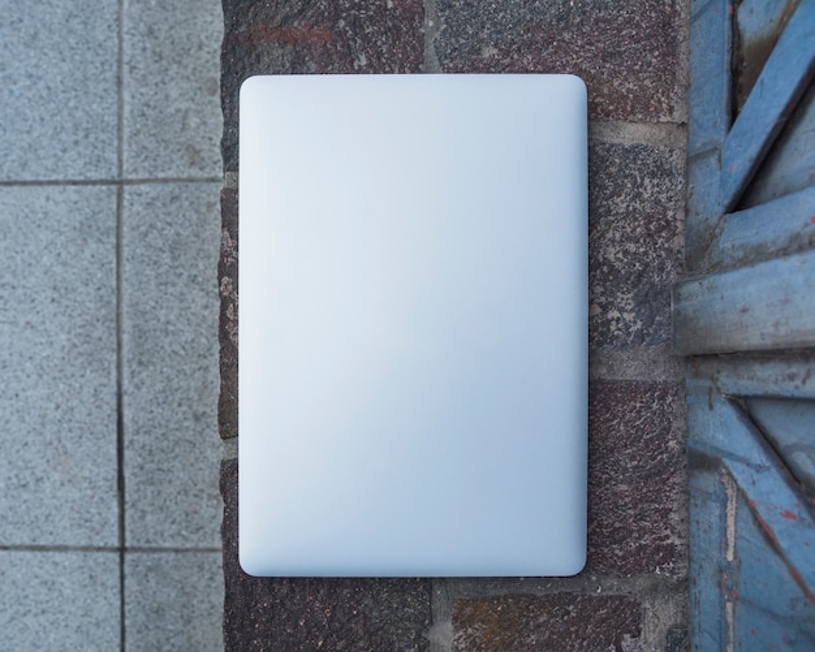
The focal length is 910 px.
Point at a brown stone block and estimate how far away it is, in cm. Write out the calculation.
Location: (228, 316)
Edge pixels: (228, 189), (228, 436)
Span in the image = 436 - 189 = 247 px
Actual span ~ 18.8 cm
Distance = focal length * actual span / span in the image = 910 * 18.8 / 247 = 69.3 cm
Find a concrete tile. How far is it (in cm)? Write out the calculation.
Location: (172, 363)
Edge pixels: (169, 184), (172, 545)
Span in the image = sqrt((172 - 169)**2 + (545 - 184)**2) = 361 px
Actual span ~ 33.8 cm
Distance = focal length * actual span / span in the image = 910 * 33.8 / 361 = 85.2 cm
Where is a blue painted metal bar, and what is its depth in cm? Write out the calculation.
Location: (762, 486)
Edge pixels: (710, 397), (814, 603)
Span in the image = sqrt((814 - 710)**2 + (603 - 397)**2) = 231 px
Actual span ~ 14.8 cm
Distance = focal length * actual span / span in the image = 910 * 14.8 / 231 = 58.3 cm
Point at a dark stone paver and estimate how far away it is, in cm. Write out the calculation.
Location: (633, 242)
Edge pixels: (628, 346), (638, 146)
Span in the image = sqrt((638 - 628)**2 + (346 - 146)**2) = 200 px
Actual span ~ 14.8 cm
Distance = focal length * actual span / span in the image = 910 * 14.8 / 200 = 67.3 cm
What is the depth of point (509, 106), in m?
0.625
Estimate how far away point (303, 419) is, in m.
0.631
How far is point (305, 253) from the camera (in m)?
0.626
